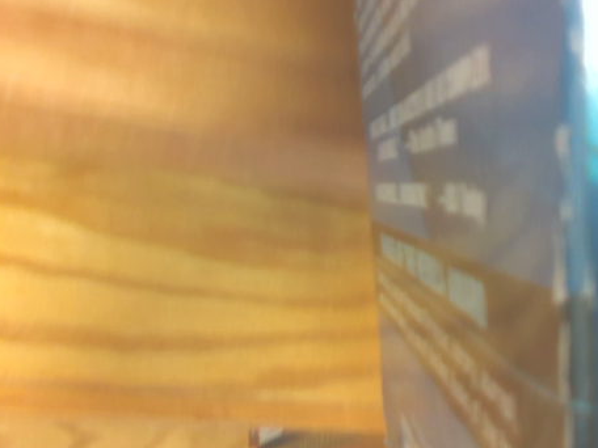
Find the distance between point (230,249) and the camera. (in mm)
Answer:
~521mm
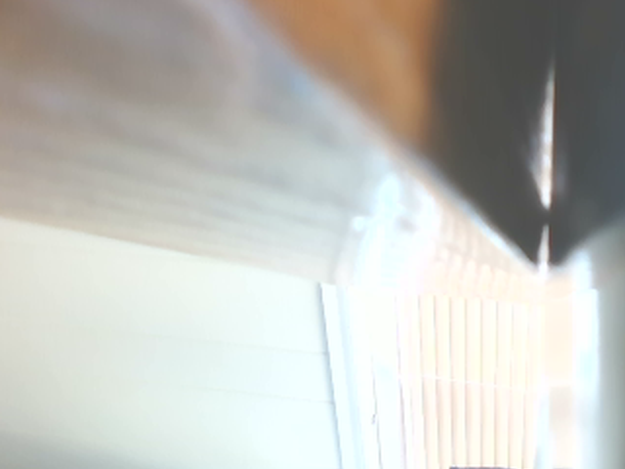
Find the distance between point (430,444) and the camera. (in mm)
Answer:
~2061mm
